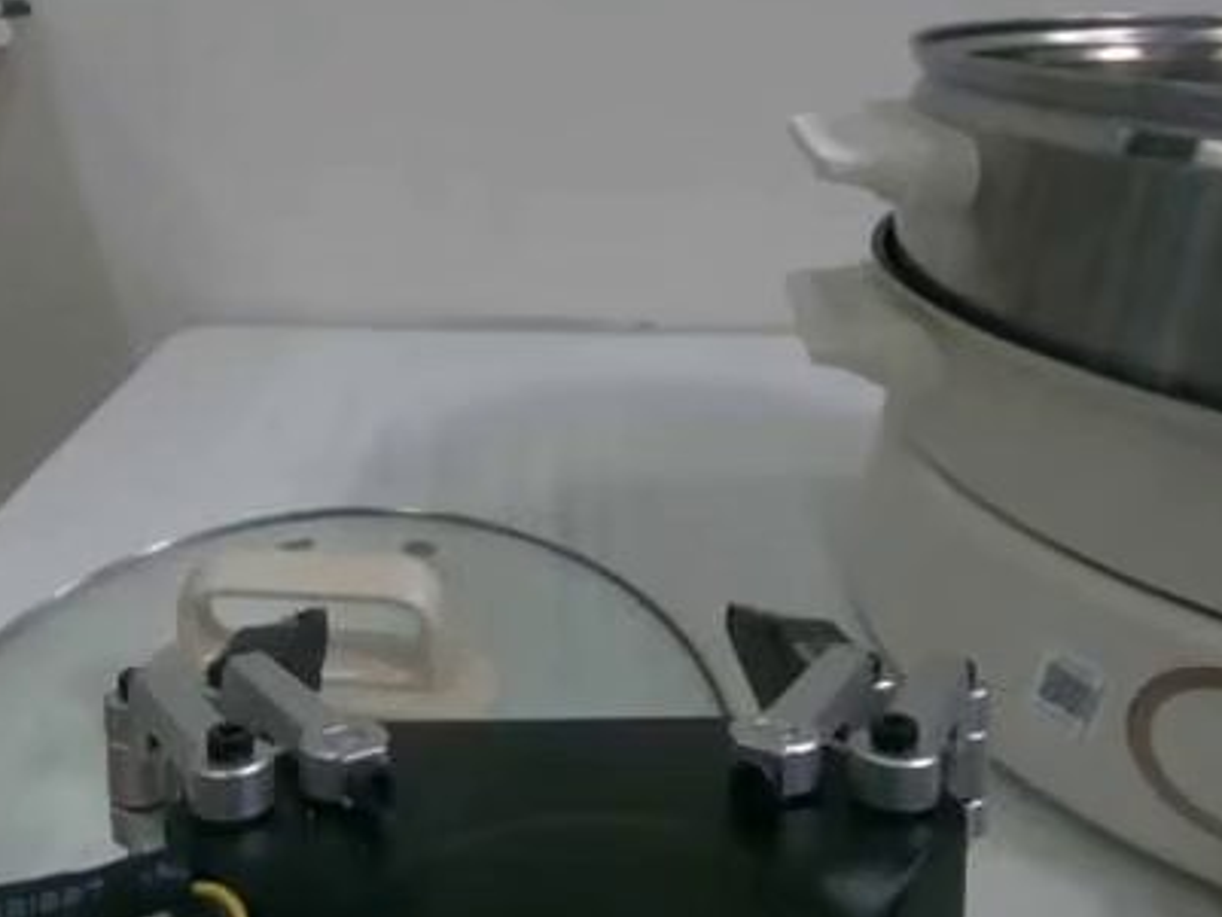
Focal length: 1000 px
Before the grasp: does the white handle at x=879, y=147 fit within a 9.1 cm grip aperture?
yes
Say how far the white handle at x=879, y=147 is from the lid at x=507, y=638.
22.0 cm
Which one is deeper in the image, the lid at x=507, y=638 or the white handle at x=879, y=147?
the lid
